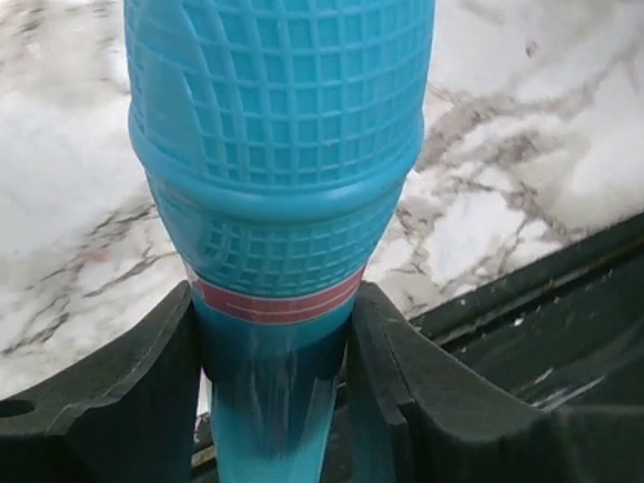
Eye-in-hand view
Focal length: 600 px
Input: Estimate the camera's range to the point at column 627, row 214. (in cm) Number only.
Output: 33.3
Input: Give the depth of the point at column 231, row 416 relative to the camera. (in cm) Number only.
Output: 13.6
Input: What is the depth value of the point at column 627, row 276, in cm? Number only.
Output: 34.6
Input: How far from the camera would you say the point at column 491, row 443 is, in cm? Number only.
Output: 4.3
